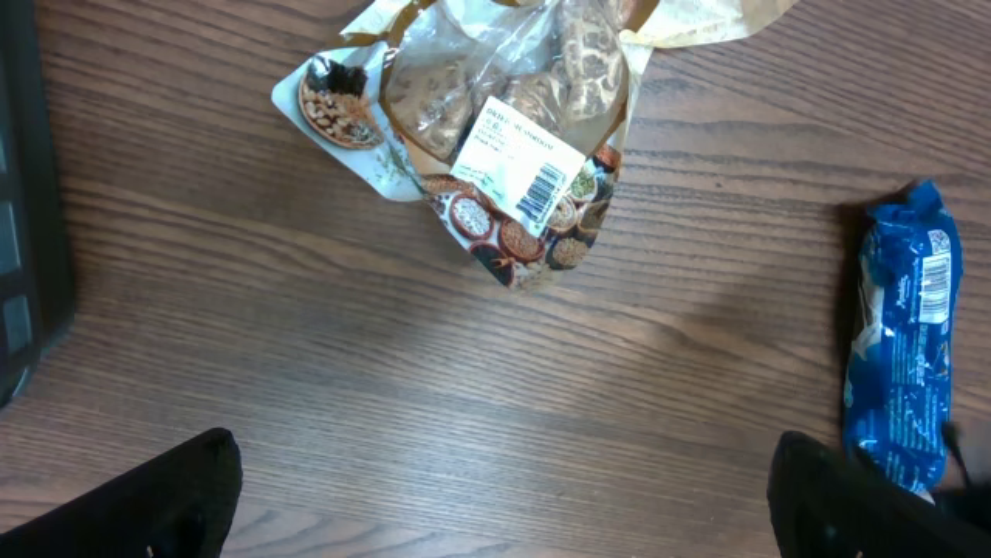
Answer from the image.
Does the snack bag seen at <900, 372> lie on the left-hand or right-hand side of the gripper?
right
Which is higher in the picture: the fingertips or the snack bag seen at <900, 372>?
the snack bag seen at <900, 372>
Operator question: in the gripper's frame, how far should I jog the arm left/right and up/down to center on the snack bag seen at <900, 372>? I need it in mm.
right 222 millimeters and down 94 millimeters
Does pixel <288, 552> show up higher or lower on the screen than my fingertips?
lower
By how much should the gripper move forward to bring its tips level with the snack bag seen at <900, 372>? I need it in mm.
154 millimeters
